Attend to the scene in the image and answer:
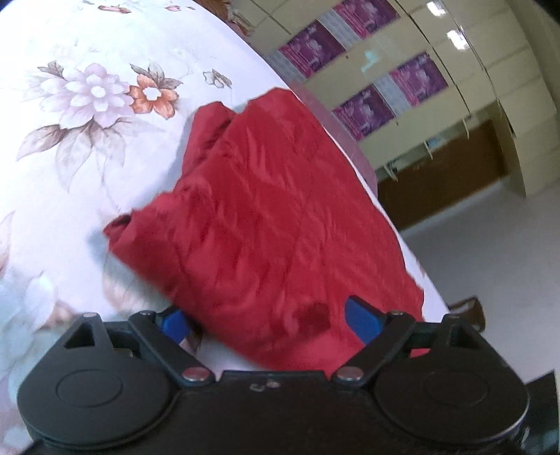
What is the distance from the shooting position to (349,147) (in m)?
1.63

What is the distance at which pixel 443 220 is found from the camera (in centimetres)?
288.9

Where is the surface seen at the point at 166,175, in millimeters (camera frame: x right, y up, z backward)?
(-72, 44, -161)

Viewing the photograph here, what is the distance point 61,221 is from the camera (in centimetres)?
9.7

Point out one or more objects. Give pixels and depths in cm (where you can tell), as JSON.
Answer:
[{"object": "red quilted garment", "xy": [266, 224]}, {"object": "floor", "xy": [490, 263], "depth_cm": 201.9}, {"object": "white floral bedsheet", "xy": [88, 105], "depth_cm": 12.7}]

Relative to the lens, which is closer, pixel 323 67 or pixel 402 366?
pixel 402 366

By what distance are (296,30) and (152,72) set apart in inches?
82.35

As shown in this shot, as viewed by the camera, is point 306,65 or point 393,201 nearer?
point 306,65

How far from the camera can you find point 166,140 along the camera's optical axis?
17.2 cm

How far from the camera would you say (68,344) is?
0.215 ft

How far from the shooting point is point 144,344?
0.08 meters

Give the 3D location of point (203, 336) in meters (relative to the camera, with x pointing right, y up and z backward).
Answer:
(-0.040, -0.052, -0.136)

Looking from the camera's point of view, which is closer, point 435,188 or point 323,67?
point 323,67

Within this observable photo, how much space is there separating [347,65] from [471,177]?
2.01 meters

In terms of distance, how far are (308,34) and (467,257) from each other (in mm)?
2634

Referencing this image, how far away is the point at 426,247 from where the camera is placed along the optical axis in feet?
9.38

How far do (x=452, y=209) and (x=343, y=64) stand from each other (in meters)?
2.25

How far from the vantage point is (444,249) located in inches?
103.41
